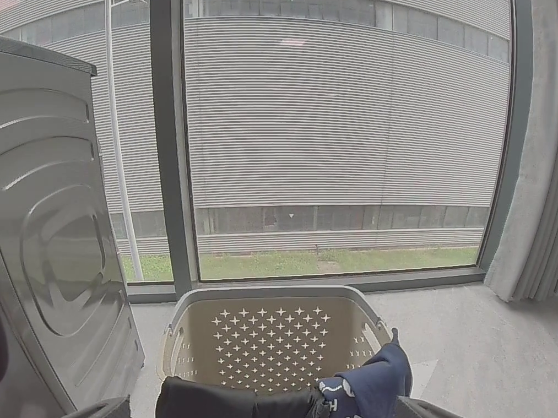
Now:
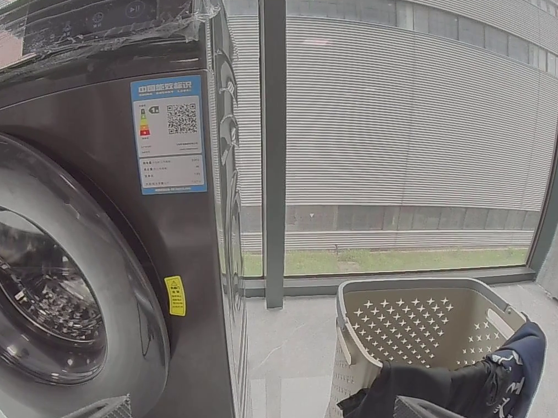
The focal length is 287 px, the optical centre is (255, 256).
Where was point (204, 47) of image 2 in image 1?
out of view
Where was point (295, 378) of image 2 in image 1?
hidden
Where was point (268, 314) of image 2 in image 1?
hidden
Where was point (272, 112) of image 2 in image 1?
[161, 118]
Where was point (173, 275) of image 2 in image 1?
out of view
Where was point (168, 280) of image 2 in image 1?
out of view
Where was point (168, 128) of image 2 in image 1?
out of view
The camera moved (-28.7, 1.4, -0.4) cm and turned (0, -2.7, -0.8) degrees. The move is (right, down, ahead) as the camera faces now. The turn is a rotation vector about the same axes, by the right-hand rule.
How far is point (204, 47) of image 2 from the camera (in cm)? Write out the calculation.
Same point in image 1: out of view, so can't triangulate
Estimated depth ≈ 21.7 cm
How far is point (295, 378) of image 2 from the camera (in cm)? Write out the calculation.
Same point in image 1: hidden, so can't triangulate
Estimated depth ≈ 78.3 cm
